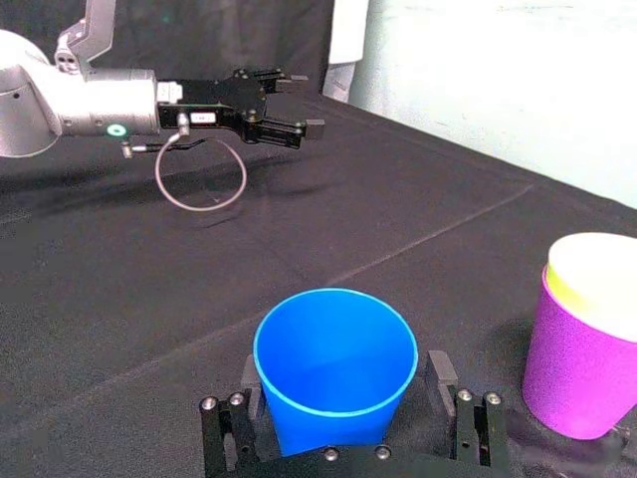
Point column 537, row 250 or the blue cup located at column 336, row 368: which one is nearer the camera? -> the blue cup located at column 336, row 368
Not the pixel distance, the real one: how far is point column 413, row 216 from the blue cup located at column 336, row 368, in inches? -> 9.2 in
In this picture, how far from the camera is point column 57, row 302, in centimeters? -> 29.5 cm
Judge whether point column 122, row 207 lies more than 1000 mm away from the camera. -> nope
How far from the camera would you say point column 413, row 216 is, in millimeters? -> 399 mm
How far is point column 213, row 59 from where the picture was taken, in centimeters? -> 76.2 cm
